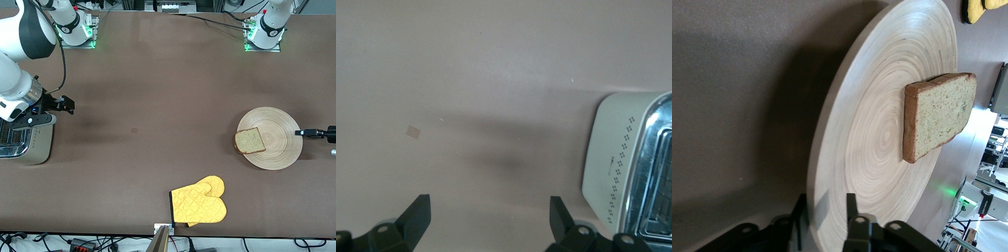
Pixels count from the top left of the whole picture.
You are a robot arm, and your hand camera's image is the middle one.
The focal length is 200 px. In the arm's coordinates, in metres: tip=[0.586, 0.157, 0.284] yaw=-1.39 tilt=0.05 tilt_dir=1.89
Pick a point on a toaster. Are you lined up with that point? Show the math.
Toaster: pixel (619, 157)
Where the gripper would land: (505, 137)
Gap right in the image ≈ 0.177 m
Gap up in the image ≈ -0.006 m
Image right, in the arm's axes = (cos(yaw), sin(yaw)) = (cos(-1.39), sin(-1.39)) = (0.180, -0.984)
Image up, in the arm's axes = (-sin(yaw), cos(yaw)) = (0.984, 0.180)
Move = gap right × image right + gap up × image up = 0.177 × (0.180, -0.984) + (-0.006) × (0.984, 0.180) = (0.026, -0.175) m
Target = tip + move = (0.586, 0.157) + (0.026, -0.175) = (0.612, -0.018) m
Length of the move = √(0.026² + (-0.175)²) = 0.177 m
Lined up (within 0.02 m)? 0.177 ≥ 0.02, so no
